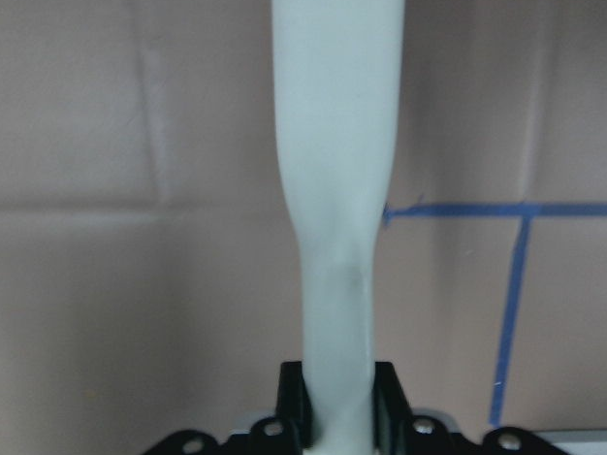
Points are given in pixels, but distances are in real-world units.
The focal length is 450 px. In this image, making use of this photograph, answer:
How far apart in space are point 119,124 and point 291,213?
0.198 m

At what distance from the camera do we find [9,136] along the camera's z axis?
0.302m

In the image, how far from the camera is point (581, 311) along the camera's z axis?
0.332 m

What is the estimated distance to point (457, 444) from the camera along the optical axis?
0.107 m

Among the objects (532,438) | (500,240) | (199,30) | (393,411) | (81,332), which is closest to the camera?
(532,438)

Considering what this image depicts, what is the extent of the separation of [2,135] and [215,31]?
0.160 meters

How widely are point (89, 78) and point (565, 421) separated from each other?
1.430 ft

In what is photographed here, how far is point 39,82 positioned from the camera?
0.958ft

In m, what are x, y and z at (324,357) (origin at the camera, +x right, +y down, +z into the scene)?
(0.007, 0.042, 0.146)

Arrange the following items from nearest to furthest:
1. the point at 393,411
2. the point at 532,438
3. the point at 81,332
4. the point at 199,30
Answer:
the point at 532,438 < the point at 393,411 < the point at 199,30 < the point at 81,332

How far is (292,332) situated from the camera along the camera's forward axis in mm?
339

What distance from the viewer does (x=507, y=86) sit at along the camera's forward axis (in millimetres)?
290

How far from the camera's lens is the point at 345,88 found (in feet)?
0.440

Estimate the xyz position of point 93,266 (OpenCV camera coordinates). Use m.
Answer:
(-0.152, 0.028, 0.326)

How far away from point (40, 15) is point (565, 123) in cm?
34.4

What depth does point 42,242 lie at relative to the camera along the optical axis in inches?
12.67

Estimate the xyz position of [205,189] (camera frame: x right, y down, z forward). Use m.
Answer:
(-0.068, -0.026, 0.310)

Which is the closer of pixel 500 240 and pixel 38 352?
pixel 500 240

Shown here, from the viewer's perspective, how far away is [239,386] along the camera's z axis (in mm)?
352

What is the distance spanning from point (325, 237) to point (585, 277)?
0.270m

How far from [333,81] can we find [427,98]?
0.588 ft

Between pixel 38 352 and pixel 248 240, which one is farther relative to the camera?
pixel 38 352
